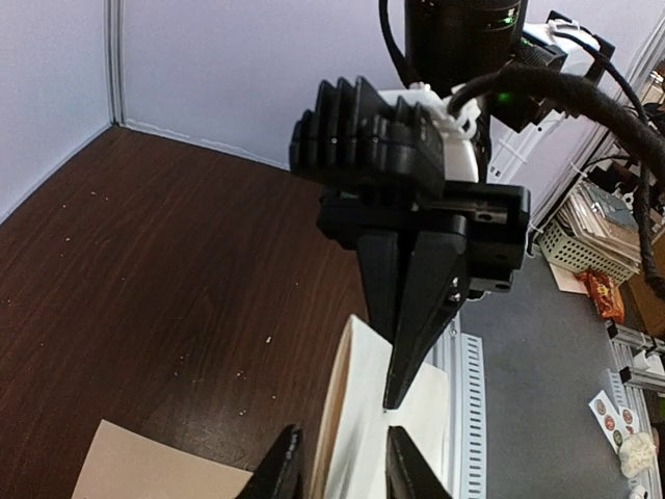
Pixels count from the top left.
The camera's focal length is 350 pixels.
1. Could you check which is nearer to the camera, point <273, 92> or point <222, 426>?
point <222, 426>
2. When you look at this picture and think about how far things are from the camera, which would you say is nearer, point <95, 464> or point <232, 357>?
point <95, 464>
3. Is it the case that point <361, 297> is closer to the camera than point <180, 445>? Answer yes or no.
No.
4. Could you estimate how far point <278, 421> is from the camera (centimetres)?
36.4
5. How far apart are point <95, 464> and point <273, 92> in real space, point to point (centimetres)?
66.0
